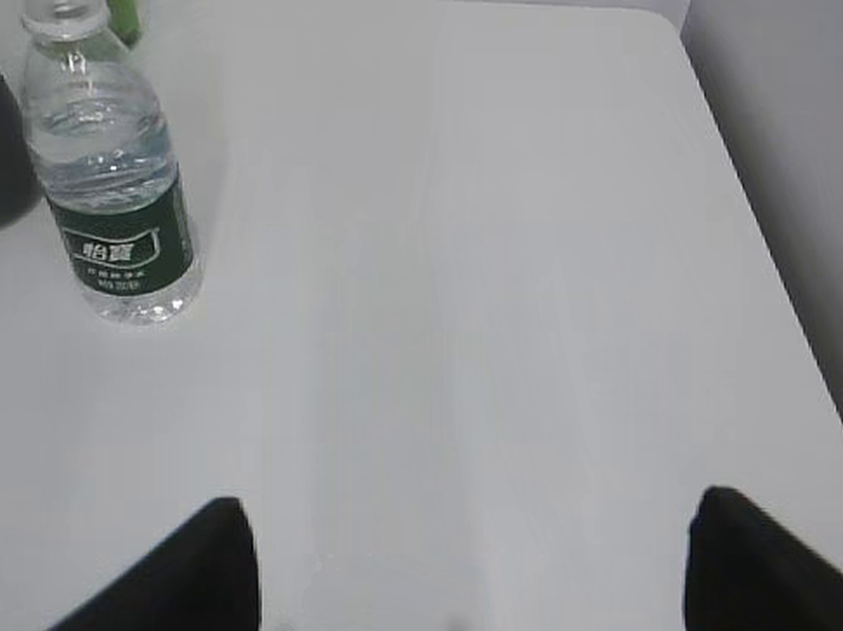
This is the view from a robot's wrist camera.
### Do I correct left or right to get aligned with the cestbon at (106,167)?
left

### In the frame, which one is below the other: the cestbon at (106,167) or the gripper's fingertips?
The gripper's fingertips appear below the cestbon at (106,167) in the frame.

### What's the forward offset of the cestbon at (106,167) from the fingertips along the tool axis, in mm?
About 256 millimetres, forward only.

